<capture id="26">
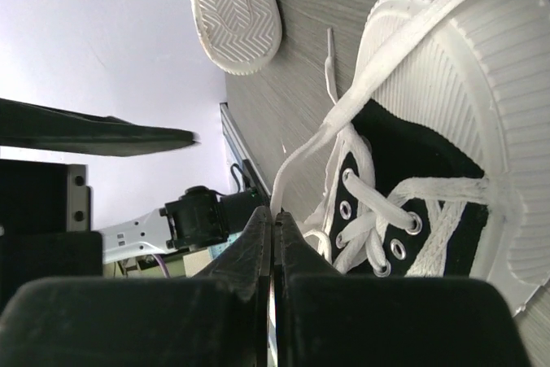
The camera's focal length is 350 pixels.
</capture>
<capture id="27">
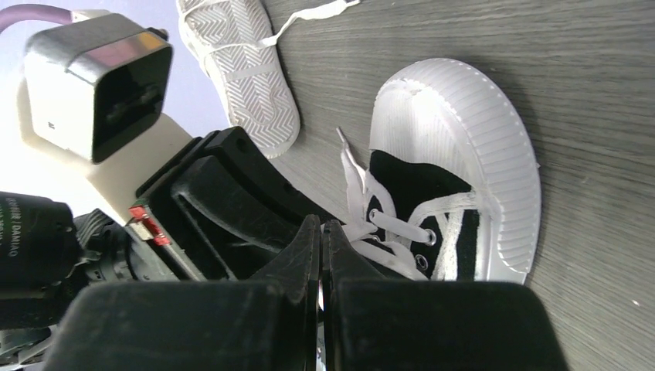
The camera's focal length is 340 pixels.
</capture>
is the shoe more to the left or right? right
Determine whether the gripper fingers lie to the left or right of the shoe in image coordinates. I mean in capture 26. left
